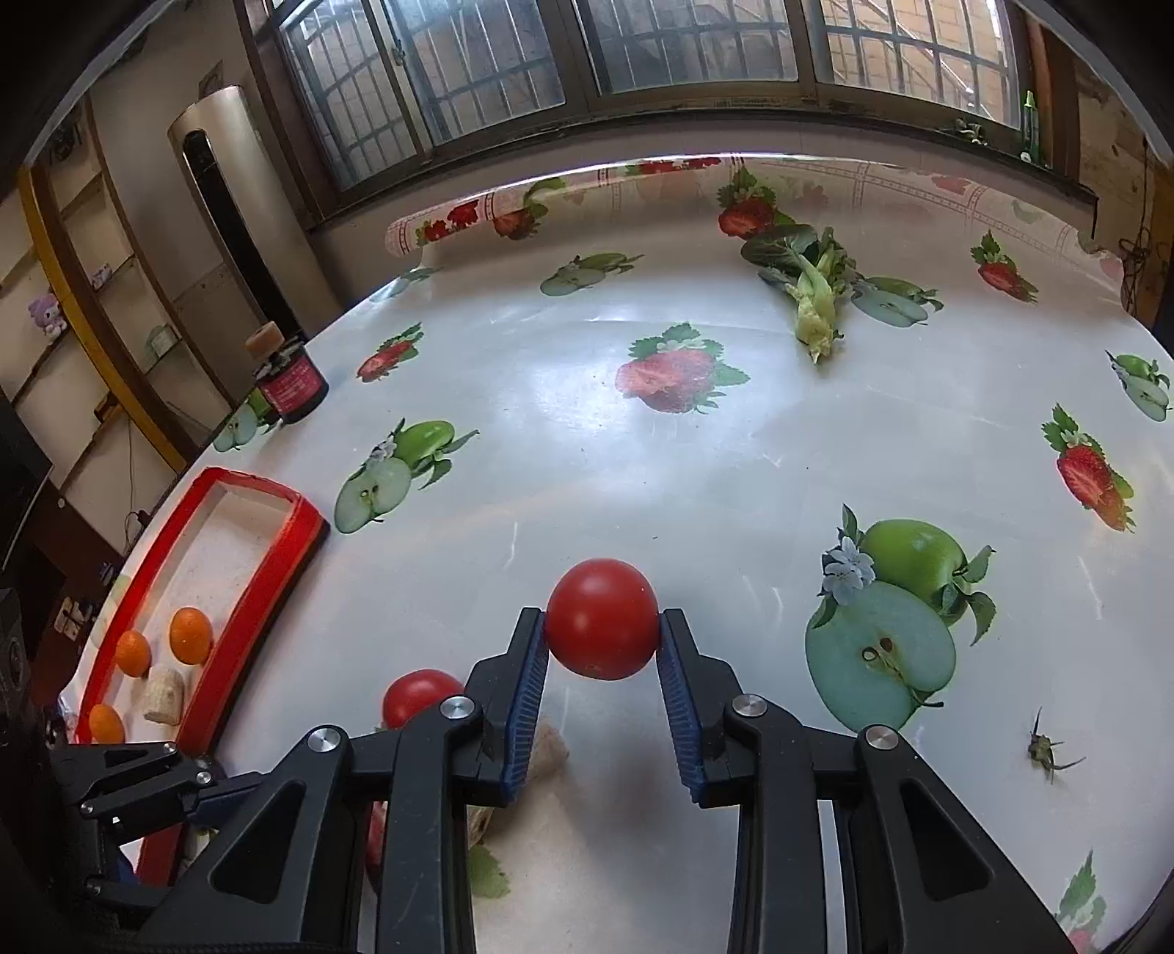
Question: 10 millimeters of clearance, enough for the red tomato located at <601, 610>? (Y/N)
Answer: N

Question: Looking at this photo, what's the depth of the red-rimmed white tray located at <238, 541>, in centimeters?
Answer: 24.8 centimeters

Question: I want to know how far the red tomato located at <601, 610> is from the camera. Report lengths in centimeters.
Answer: 10.9 centimeters

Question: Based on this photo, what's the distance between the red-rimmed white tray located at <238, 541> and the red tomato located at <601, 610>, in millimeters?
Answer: 293 millimeters

